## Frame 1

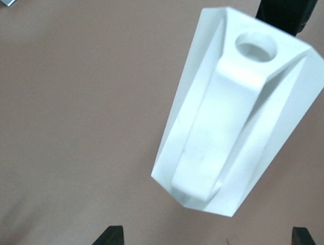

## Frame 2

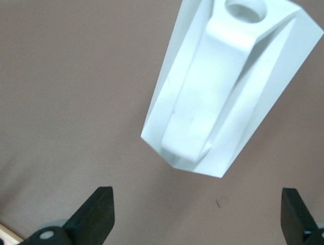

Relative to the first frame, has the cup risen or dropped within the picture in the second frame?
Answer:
Risen
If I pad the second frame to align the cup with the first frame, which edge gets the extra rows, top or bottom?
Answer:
Top
